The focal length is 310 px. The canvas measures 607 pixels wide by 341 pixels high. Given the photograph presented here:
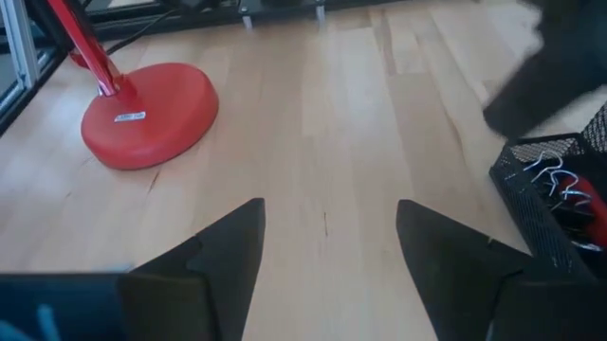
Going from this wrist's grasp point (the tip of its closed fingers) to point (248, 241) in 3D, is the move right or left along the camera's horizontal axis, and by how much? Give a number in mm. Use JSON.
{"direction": "left", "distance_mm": 26}

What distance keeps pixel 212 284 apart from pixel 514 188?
23.3 centimetres

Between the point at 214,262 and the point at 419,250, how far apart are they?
58 millimetres

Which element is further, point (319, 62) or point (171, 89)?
point (319, 62)

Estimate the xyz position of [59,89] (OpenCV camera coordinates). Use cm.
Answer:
(-34.1, -11.2, 42.8)

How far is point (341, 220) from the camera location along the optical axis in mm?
248

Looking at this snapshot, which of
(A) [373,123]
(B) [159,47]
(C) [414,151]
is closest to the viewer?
(C) [414,151]

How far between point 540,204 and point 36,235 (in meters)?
0.406

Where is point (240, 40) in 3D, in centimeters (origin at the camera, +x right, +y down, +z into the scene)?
(-8.9, -18.6, 44.1)

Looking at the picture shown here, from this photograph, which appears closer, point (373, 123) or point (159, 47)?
point (373, 123)

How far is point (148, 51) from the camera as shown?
0.460 meters

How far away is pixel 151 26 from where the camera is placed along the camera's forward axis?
0.479 metres

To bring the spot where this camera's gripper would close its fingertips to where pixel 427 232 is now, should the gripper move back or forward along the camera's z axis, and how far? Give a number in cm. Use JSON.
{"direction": "back", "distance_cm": 2.5}

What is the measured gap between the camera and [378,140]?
0.293 m

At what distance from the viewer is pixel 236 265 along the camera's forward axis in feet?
0.261

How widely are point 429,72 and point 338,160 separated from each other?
0.517 feet

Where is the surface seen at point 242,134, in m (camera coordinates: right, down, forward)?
(-0.063, -0.037, 0.324)

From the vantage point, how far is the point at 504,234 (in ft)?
0.730

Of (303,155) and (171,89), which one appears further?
(171,89)

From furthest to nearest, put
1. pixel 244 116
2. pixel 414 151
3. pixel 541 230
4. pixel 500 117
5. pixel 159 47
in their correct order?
pixel 159 47, pixel 244 116, pixel 414 151, pixel 541 230, pixel 500 117

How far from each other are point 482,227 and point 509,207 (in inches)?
1.06

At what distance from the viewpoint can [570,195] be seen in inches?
8.31

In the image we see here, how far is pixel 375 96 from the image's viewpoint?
0.331 m

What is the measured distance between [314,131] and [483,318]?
25.9cm

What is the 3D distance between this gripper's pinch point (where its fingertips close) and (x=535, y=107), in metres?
0.093

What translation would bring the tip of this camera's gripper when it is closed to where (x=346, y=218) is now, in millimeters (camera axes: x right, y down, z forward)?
(25, 21, 139)

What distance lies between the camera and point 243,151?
0.309m
